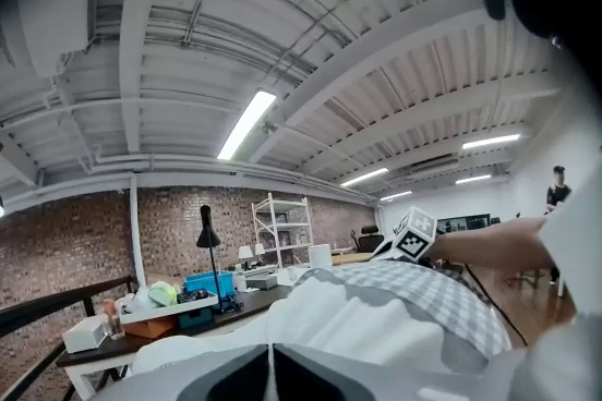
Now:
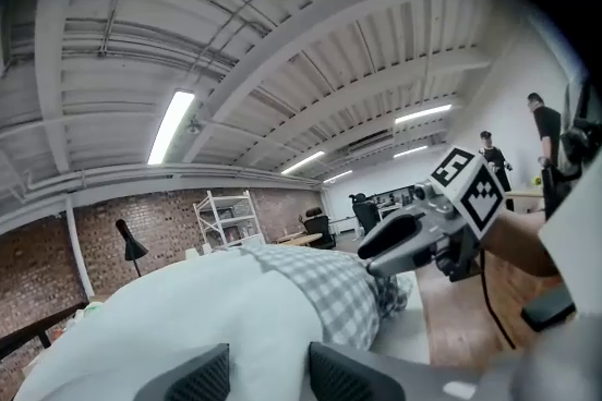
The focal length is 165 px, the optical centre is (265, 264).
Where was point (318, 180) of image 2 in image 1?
[375, 197]
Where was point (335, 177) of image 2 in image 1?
[393, 195]
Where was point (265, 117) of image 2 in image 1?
[334, 127]
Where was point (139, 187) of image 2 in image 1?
[203, 179]
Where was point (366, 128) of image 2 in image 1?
[432, 149]
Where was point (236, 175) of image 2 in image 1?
[295, 182]
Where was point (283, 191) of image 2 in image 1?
[338, 203]
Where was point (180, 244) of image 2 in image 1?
[233, 240]
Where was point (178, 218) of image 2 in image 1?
[235, 214]
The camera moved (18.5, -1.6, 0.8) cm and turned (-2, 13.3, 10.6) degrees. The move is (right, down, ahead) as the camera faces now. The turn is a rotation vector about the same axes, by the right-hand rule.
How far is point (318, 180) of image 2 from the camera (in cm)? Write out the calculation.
Same point in image 1: (375, 197)
Lens distortion: too large to triangulate
Depth ≈ 543.5 cm
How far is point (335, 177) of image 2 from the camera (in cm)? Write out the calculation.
Same point in image 1: (393, 195)
Lens distortion: too large to triangulate
Depth ≈ 516.7 cm
